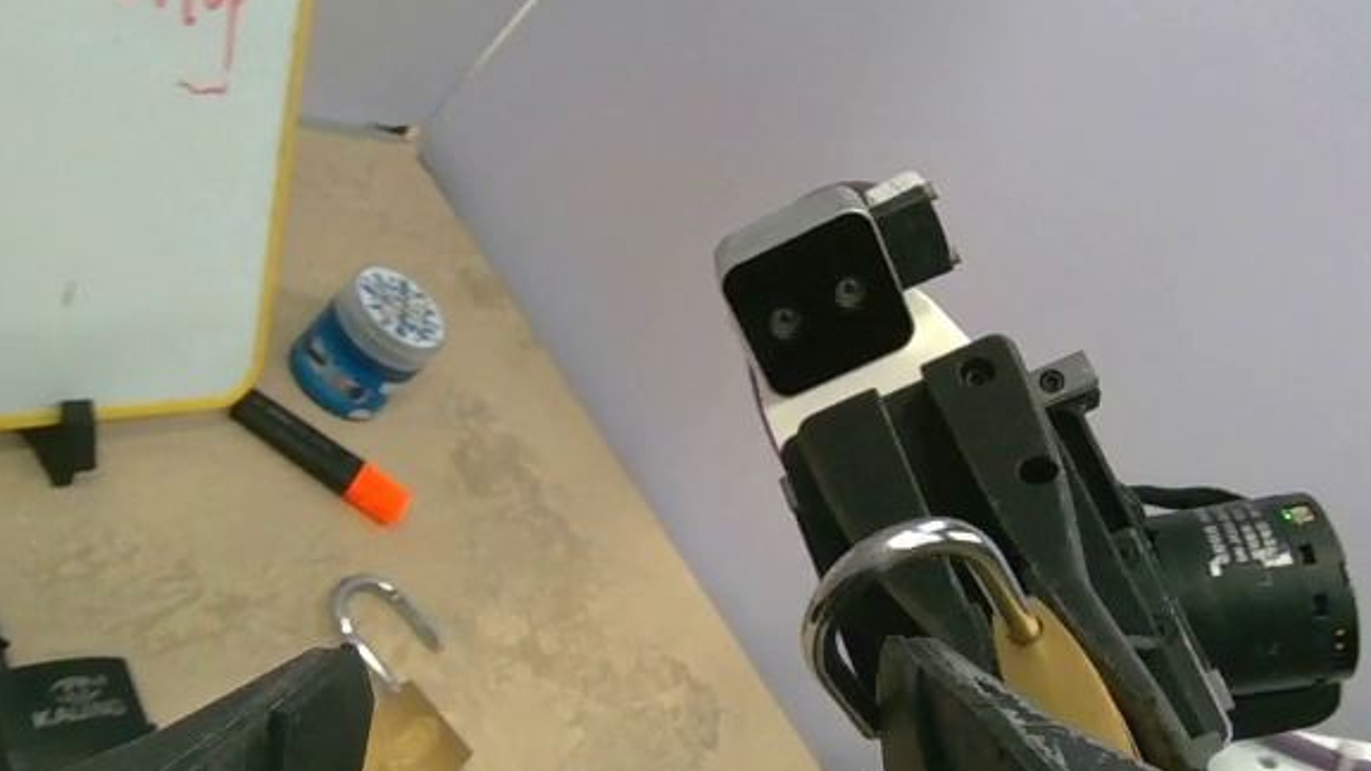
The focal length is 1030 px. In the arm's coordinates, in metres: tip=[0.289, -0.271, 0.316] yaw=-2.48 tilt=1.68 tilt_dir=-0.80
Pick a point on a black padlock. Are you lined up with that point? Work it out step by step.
Black padlock: pixel (46, 717)
Going straight down, the gripper lands: below the picture
Offset right in the picture ~ -0.035 m
Offset up in the picture ~ 0.132 m
Picture right, in the arm's axes = (cos(yaw), sin(yaw)) = (cos(-2.48), sin(-2.48)) = (-0.789, -0.614)
Picture up, in the arm's axes = (-sin(yaw), cos(yaw)) = (0.614, -0.789)
Move = offset right * picture right + offset up * picture up = -0.035 * (-0.789, -0.614) + 0.132 * (0.614, -0.789) = (0.109, -0.083) m
New position = tip + move = (0.289, -0.271) + (0.109, -0.083) = (0.398, -0.354) m
Length of the move = sqrt(0.109**2 + (-0.083)**2) = 0.137 m
Lined up (within 0.02 m)? 0.137 >= 0.02, so no
